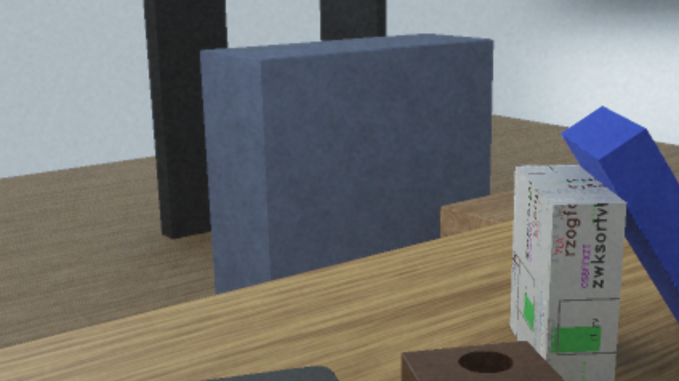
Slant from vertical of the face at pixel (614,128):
56 degrees
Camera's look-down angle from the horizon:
13 degrees
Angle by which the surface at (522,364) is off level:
0 degrees
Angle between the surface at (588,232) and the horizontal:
90 degrees
